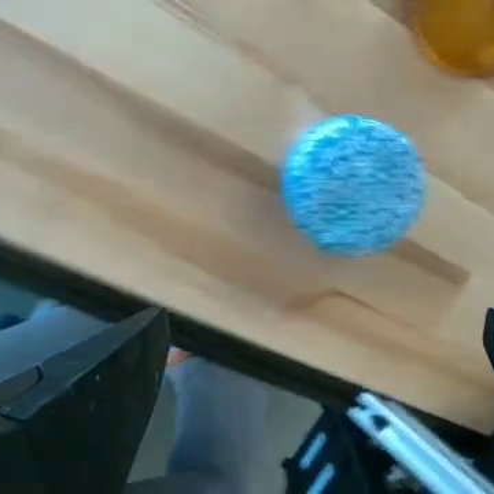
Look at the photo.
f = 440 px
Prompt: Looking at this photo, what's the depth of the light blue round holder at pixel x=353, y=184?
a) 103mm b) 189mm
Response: b)

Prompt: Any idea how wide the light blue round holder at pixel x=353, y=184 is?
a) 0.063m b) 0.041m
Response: a)

